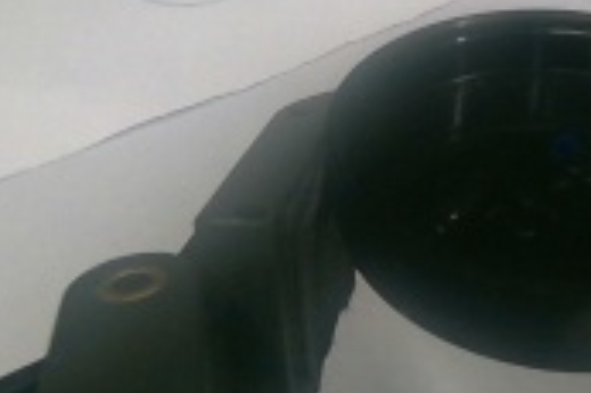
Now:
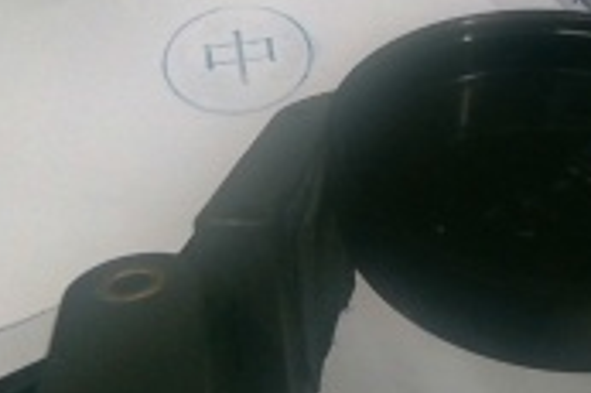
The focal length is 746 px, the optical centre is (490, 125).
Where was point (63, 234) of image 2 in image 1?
[21, 110]
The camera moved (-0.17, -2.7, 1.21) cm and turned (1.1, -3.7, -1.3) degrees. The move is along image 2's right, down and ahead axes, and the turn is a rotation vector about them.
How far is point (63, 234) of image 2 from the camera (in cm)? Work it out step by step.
Match in image 1: (21, 110)
Lens distortion: small
Corrected for the turn = (21, 110) rotated by (-1.1, 3.7, 1.3) degrees = (86, 115)
Shift in y = 115 − 234 = -119 px
Pixels from centre = 115 − 125 = -10 px
Depth = (focal length × move down − pixels from centre × move ahead) ÷ shift = (746 × (-2.7) − (-10) × 1.21) ÷ (-119) = (-2014.2 − (-12.1)) ÷ (-119) = -2002.1 ÷ (-119) = 16.8 cm
